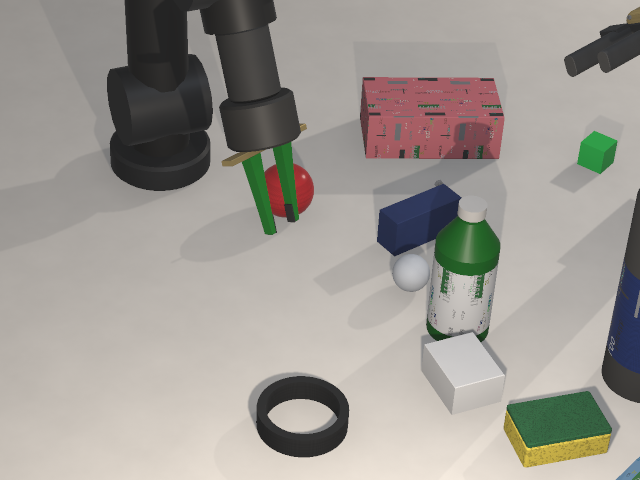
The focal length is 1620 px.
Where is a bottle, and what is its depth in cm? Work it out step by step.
Position in the image: (463, 274)
Edge pixels: (433, 265), (496, 273)
Apparent size = sqrt((496 - 433)^2 + (273 - 265)^2) = 64 px
Actual size: about 6.7 cm
Depth = focal length * actual size / apparent size = 1620 * 6.7 / 64 = 169.6 cm
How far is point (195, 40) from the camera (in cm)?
225.2
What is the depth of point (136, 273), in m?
1.84
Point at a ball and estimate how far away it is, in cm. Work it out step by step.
Position in the image: (411, 272)
Edge pixels: (392, 273), (429, 273)
Apparent size = 429 - 392 = 37 px
Actual size: about 4.1 cm
Depth = focal length * actual size / apparent size = 1620 * 4.1 / 37 = 179.5 cm
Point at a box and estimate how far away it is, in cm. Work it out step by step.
Position in the image: (462, 373)
Edge pixels: (453, 337), (472, 408)
Apparent size = sqrt((472 - 453)^2 + (408 - 337)^2) = 73 px
Actual size: about 8.0 cm
Depth = focal length * actual size / apparent size = 1620 * 8.0 / 73 = 177.5 cm
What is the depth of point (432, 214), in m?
1.89
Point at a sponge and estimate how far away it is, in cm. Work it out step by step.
Position in the image: (557, 429)
Edge pixels: (508, 437), (606, 420)
Apparent size = sqrt((606 - 508)^2 + (437 - 420)^2) = 99 px
Actual size: about 10.0 cm
Depth = focal length * actual size / apparent size = 1620 * 10.0 / 99 = 163.6 cm
